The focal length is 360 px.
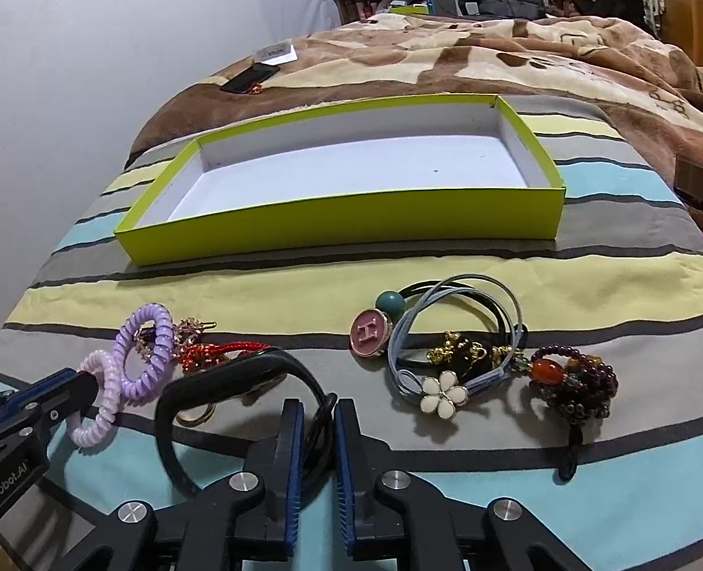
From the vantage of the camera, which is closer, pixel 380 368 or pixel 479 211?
pixel 380 368

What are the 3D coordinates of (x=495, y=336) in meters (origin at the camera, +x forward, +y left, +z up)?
(0.141, -0.060, -0.020)

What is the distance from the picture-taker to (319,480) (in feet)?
0.37

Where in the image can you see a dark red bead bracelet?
(576, 381)

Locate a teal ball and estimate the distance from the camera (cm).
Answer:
[389,302], 15.3 cm

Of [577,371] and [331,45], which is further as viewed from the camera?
[331,45]

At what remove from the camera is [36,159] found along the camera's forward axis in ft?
3.05

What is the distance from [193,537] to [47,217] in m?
1.57

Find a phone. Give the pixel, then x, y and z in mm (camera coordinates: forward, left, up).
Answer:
(250, 78), at (776, 236, 528)

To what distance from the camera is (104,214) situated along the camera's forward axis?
1.049 ft

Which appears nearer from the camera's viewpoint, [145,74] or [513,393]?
[513,393]

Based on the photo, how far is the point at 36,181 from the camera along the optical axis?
3.142 feet

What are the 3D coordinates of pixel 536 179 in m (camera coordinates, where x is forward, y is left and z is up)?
(0.194, -0.114, 0.066)

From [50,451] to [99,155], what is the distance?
1498 millimetres

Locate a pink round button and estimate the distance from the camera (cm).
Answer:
[369,333], 14.6 cm

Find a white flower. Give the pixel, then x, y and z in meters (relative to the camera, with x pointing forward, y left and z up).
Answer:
(444, 396), at (0.116, -0.032, -0.037)

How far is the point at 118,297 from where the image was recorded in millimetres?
210

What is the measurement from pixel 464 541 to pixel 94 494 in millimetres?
158

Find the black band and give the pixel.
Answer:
[230,381]

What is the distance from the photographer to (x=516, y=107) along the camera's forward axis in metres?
0.31

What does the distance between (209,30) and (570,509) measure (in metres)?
2.00

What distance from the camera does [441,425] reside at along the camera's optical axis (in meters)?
0.12

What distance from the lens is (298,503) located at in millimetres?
71
